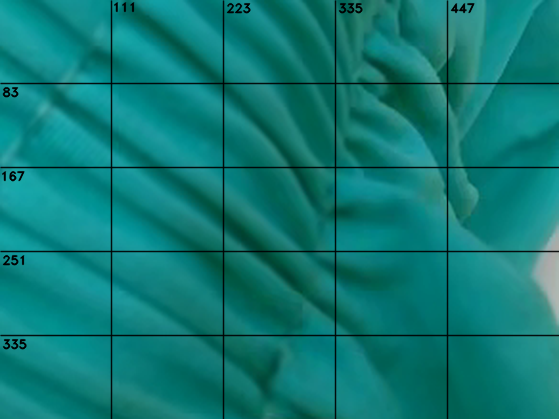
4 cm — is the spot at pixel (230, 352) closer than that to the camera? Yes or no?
no
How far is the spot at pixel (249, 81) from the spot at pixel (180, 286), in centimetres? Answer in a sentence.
I'd say 2.1 cm.
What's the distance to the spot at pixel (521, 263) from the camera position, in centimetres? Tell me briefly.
13.5 cm or so.
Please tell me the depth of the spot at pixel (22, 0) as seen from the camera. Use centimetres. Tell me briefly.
6.7 cm.
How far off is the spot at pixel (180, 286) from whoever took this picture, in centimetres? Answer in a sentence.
The camera is 6.9 cm from the spot at pixel (180, 286).
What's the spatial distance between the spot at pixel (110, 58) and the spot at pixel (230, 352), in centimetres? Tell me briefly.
Looks like 3.0 cm.
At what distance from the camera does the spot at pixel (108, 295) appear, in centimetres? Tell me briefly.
Approximately 6.5 cm.
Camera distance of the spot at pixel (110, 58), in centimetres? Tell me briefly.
Roughly 6.9 cm from the viewpoint.
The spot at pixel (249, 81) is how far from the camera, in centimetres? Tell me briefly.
7.4 cm from the camera.
